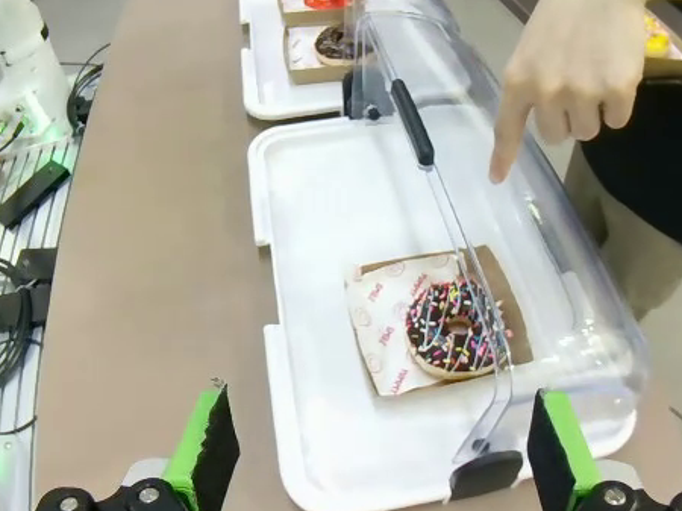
Camera-to-point x=229, y=135 range? In inches, please.
Approx. 27.7 inches
how far away is point x=503, y=410 from the camera in this shot
In inches, please.
Approx. 12.0 inches
Depth reading at point x=403, y=211? In inches, please.
Approx. 23.7 inches
So how far is point x=229, y=135 from point x=506, y=210? In inches, please.
Approx. 17.0 inches
